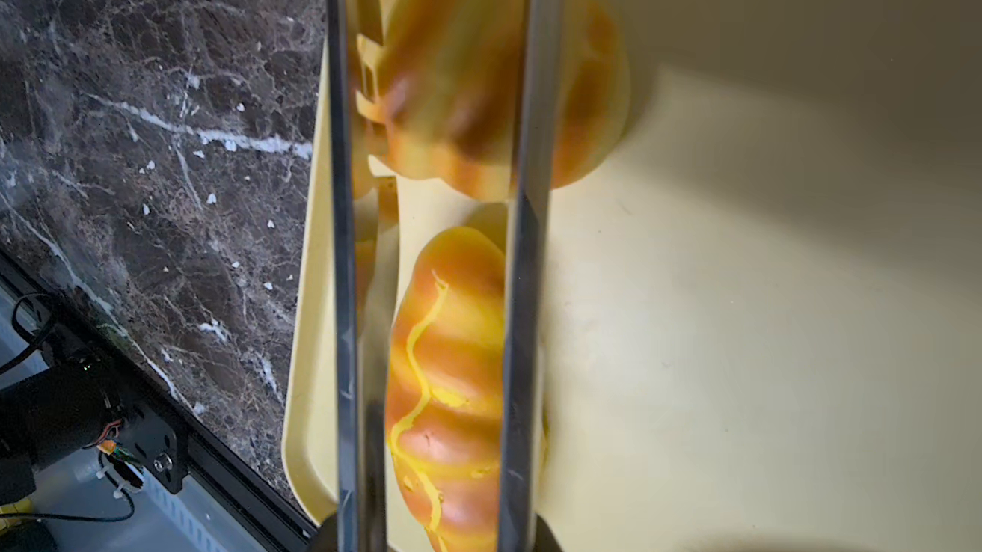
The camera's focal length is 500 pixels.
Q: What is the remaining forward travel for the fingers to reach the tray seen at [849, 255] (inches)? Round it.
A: 2
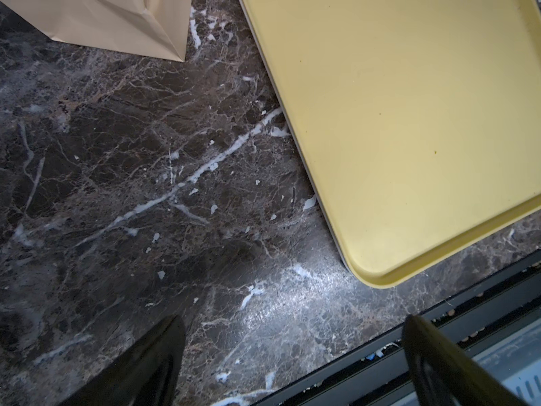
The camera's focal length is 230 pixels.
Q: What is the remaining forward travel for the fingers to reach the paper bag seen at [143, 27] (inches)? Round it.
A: 6
